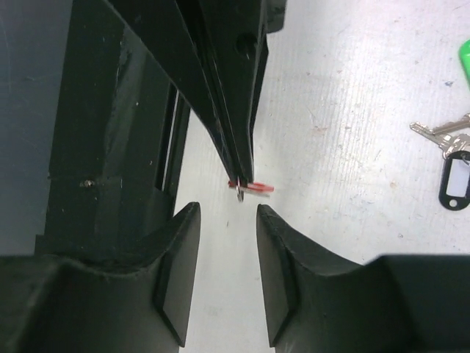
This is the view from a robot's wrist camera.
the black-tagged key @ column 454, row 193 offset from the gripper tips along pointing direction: 58 mm
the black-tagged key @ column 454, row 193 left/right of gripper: right
